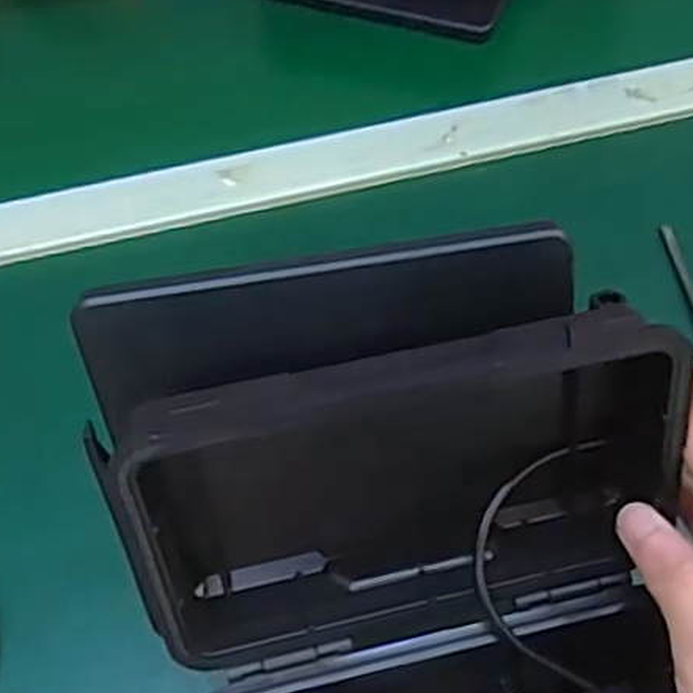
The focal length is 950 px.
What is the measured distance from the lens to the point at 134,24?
113.9cm

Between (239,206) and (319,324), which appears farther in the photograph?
(239,206)

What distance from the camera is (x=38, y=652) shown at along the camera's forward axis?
43.2 centimetres

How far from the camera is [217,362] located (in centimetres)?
33.3

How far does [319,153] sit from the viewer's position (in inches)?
22.48

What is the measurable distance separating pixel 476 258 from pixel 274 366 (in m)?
0.08

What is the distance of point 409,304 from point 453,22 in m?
0.35

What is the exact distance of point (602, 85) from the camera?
1.938 ft

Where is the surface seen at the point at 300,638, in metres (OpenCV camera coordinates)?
(-0.015, 0.101, 0.320)

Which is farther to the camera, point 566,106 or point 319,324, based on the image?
point 566,106

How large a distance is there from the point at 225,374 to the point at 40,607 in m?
0.19

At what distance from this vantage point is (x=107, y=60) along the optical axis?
1.14 m

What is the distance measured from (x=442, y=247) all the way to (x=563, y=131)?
0.27 metres

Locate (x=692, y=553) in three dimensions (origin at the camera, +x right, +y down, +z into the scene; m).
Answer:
(0.114, 0.068, 0.301)

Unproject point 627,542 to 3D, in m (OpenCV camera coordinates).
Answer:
(0.097, 0.068, 0.317)

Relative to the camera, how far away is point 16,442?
51.5cm

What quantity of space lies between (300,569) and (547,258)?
140 mm

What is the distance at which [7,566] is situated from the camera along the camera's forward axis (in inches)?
17.95

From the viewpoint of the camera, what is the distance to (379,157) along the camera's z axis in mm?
568

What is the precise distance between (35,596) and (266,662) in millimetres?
176
